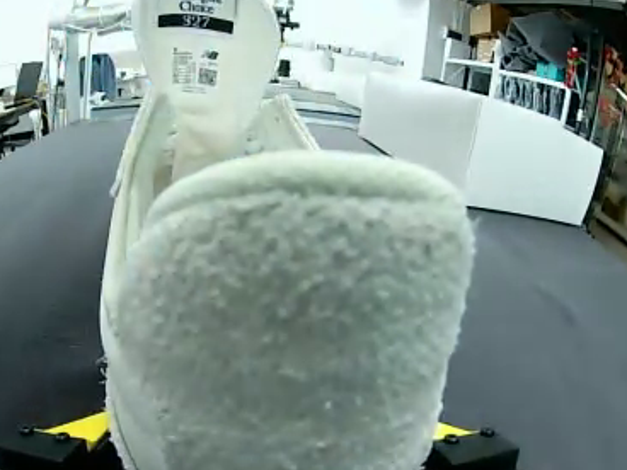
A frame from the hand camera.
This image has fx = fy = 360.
camera to the spot at (x=317, y=58) distance pls
3.7 m
In this picture, how far from the camera is the spot at (x=126, y=87)?
3.4 m
The spot at (x=527, y=196) and the spot at (x=19, y=38): which is further from the camera?
the spot at (x=19, y=38)
Say whether the spot at (x=14, y=57) is located less than 2 m from the camera that shot this. Reply YES or NO.
NO
